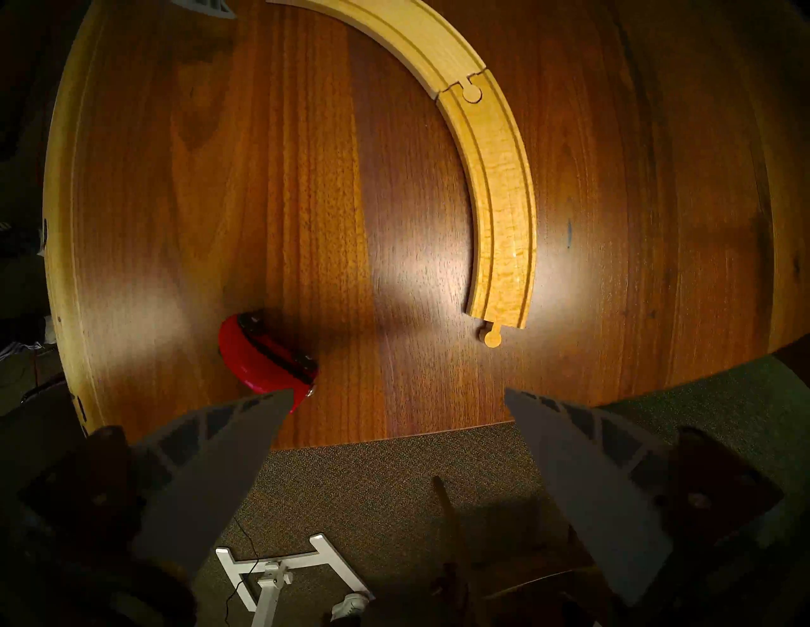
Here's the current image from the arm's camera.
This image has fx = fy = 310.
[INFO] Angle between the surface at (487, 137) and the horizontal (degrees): 1 deg
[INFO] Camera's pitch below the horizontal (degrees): 79 deg
